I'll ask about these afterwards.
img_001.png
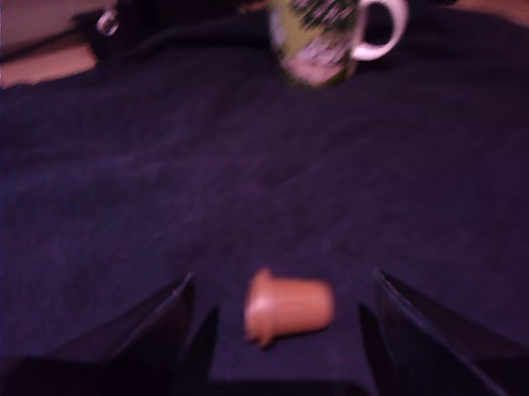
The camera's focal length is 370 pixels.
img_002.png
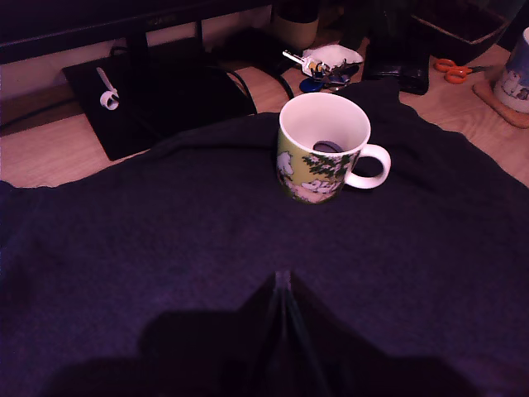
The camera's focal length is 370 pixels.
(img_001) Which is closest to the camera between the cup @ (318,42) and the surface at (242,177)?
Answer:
the surface at (242,177)
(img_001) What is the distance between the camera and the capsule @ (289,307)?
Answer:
6.1 inches
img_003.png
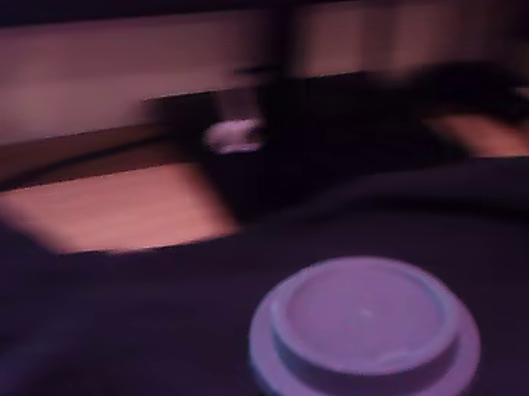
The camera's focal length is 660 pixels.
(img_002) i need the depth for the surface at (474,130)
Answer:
18.6 inches
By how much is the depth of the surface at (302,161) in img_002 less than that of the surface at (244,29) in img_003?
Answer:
6.6 inches
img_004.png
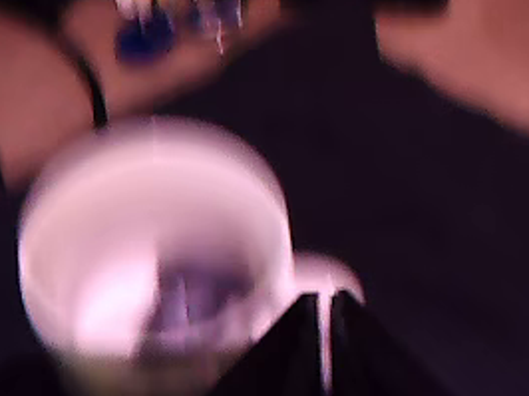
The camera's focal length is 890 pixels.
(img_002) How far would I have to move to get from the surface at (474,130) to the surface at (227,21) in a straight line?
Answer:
14.6 inches
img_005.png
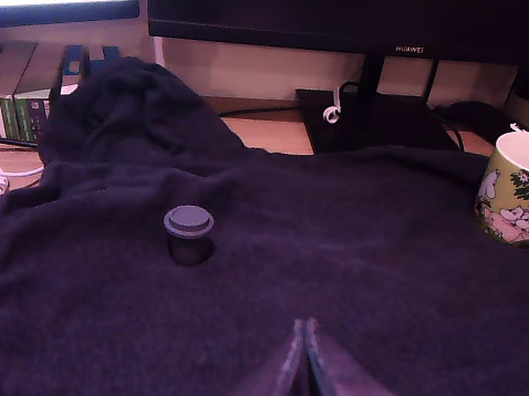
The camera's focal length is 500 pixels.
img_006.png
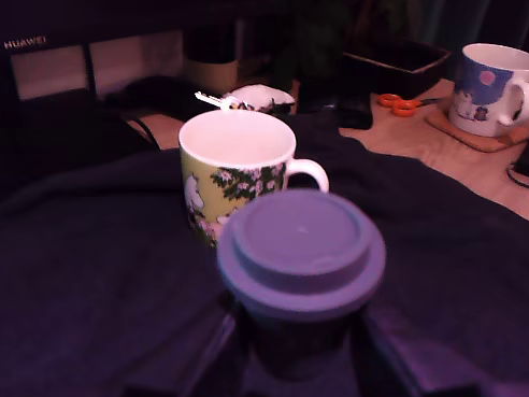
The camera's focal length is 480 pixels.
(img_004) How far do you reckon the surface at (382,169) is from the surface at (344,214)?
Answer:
0.9 inches
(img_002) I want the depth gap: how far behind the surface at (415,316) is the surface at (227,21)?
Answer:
9.4 inches
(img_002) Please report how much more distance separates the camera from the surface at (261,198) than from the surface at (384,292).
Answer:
1.9 inches
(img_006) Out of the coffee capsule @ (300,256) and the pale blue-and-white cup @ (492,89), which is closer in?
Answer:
the coffee capsule
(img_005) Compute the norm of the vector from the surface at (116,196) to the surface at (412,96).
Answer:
18.6 inches
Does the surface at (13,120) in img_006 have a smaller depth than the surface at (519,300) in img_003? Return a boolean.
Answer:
false
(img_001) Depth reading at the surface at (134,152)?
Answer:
10.3 inches
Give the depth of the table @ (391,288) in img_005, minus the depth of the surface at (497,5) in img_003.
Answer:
-6.9 inches
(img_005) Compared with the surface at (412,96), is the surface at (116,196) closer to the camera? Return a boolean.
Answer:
true
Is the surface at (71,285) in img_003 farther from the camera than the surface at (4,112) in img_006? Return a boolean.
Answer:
false
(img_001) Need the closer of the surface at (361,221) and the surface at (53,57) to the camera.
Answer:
the surface at (361,221)
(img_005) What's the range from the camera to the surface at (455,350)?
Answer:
13.4 inches
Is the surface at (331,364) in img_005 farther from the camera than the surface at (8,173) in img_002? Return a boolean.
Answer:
false
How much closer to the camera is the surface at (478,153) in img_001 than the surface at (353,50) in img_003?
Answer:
12.1 inches
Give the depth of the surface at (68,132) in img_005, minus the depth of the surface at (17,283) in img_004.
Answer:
5.9 inches
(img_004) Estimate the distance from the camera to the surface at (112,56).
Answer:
16.9 inches
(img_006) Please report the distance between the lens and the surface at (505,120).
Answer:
20.1 inches
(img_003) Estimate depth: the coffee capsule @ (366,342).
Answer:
3.6 inches
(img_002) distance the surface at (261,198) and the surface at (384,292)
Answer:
5.6 inches
